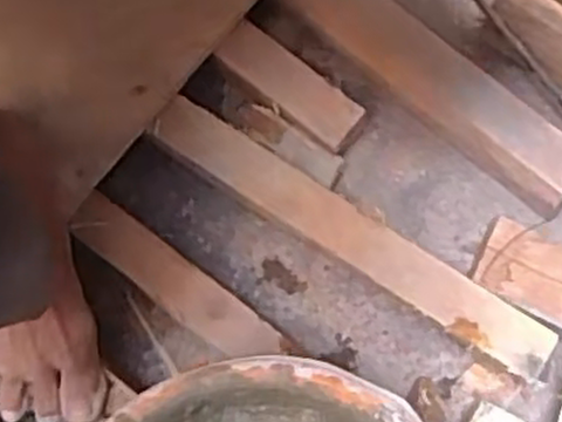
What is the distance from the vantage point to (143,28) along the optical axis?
683mm

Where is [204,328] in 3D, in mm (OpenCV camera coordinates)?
(-54, 83, 626)

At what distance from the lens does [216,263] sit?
0.69 meters

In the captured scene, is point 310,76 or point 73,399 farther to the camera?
point 310,76

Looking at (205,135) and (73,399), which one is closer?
(73,399)

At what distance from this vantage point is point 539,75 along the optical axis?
2.228 feet

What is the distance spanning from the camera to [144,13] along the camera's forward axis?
686mm

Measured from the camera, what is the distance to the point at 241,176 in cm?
64.3

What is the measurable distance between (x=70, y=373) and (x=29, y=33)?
0.27 m

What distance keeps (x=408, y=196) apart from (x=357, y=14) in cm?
14.6

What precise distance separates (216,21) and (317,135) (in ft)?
0.39

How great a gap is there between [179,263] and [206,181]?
82 mm

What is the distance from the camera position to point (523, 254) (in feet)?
2.09

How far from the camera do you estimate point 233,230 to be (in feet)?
2.29

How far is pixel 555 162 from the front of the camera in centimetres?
62.7

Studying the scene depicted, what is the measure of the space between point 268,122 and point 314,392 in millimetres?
264

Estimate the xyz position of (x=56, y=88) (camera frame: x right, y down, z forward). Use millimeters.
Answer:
(-168, -92, 676)

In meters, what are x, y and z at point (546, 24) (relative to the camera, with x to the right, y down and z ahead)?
(0.205, -0.145, 0.674)

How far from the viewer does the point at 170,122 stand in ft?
2.18

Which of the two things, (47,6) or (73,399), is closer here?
(73,399)

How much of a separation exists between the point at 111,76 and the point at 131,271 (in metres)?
0.15
